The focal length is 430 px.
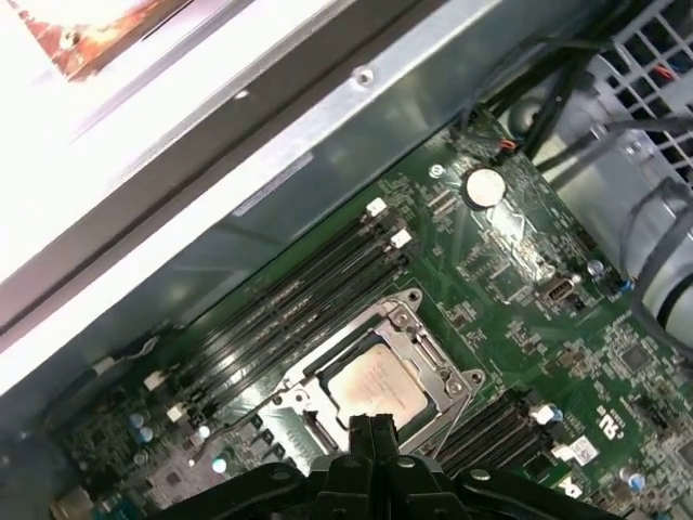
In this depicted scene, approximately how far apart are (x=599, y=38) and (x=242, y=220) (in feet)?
0.708

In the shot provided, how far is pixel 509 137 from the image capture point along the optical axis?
23.5 centimetres

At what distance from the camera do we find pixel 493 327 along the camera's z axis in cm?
23.3

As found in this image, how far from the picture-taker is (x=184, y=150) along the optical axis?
0.087m

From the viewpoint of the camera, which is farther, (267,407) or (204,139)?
(267,407)

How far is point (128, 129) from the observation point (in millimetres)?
263

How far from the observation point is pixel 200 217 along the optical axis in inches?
3.49

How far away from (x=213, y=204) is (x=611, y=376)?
234 mm

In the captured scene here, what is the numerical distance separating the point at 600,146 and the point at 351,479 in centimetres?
23.9

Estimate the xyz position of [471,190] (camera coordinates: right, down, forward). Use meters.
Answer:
(0.068, -0.040, 0.230)

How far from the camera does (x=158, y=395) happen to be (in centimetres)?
22.7

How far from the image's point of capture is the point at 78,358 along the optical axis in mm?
160

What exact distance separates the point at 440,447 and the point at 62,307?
0.656 ft

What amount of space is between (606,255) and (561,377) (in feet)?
0.248

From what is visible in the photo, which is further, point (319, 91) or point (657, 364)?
point (657, 364)

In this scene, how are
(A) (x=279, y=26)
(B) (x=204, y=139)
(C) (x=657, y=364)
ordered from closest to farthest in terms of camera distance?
1. (B) (x=204, y=139)
2. (C) (x=657, y=364)
3. (A) (x=279, y=26)

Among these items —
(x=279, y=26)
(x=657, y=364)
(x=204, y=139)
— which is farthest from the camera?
(x=279, y=26)

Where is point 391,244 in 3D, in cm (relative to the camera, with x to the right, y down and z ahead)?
(2.5, -1.1, 22.5)

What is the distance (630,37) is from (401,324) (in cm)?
18.0

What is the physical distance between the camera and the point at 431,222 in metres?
0.236

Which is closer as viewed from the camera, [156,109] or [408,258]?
[408,258]

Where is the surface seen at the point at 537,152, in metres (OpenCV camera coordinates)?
(0.112, -0.065, 0.248)

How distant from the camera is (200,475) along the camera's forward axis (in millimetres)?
238
